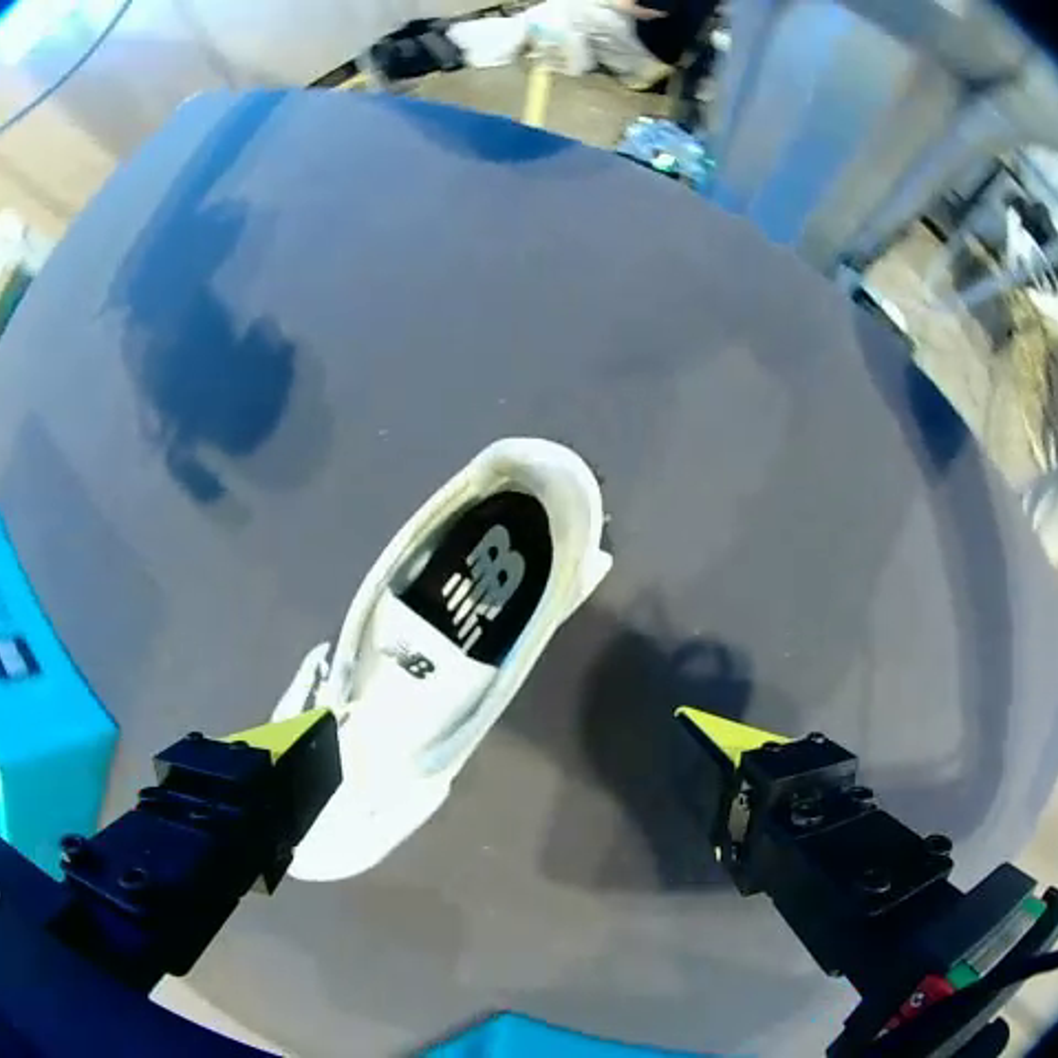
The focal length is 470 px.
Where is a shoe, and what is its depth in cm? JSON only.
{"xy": [455, 611], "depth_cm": 22.6}
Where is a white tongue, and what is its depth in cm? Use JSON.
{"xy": [415, 684], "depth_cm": 17.6}
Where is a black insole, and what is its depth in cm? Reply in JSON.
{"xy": [490, 563], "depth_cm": 22.4}
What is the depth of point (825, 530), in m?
0.26
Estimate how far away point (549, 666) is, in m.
0.26
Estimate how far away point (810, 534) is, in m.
0.26
